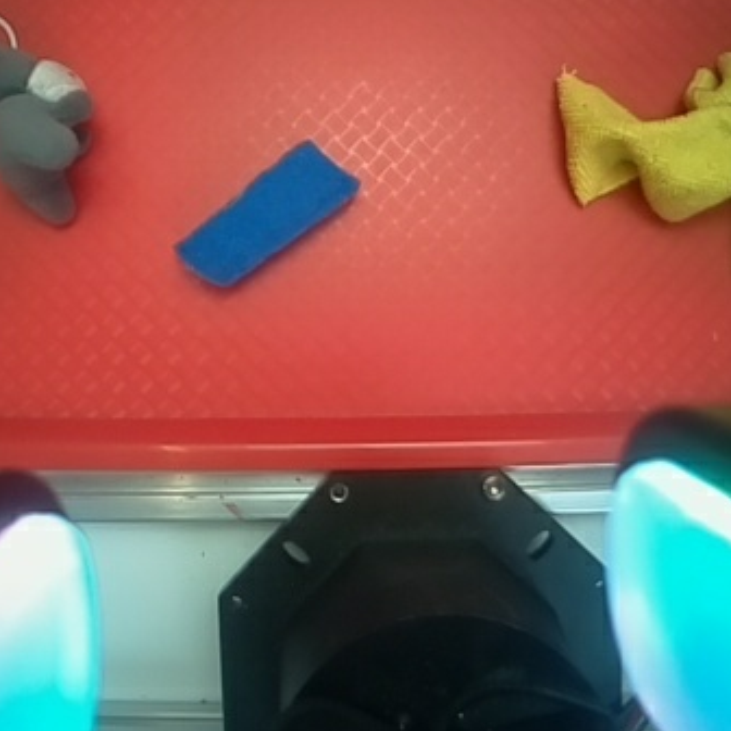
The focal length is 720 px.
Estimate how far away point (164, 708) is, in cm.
29.1
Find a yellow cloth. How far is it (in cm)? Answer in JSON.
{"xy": [721, 157], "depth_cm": 28.5}
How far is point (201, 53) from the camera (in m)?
0.304
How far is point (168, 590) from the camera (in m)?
0.297
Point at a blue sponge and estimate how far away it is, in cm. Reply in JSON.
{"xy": [268, 216], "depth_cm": 29.1}
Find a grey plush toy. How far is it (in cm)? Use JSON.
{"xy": [29, 120], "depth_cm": 26.6}
